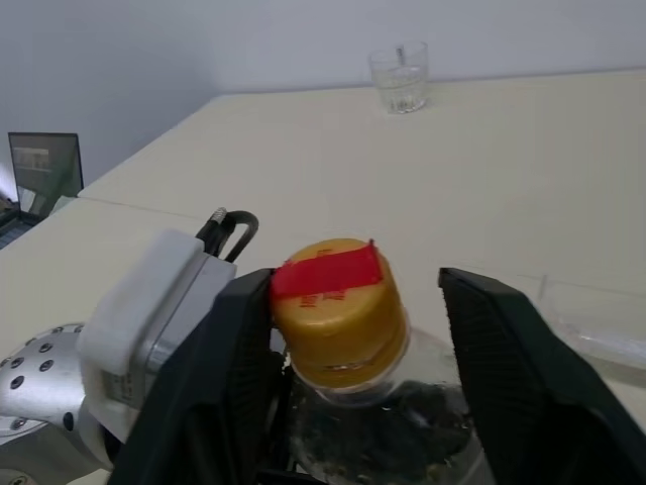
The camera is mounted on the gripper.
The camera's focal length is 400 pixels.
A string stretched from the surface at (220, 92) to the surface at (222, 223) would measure 847 millimeters.
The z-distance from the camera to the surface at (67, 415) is 167 millimeters.
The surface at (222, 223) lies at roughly 160 millimeters from the camera.
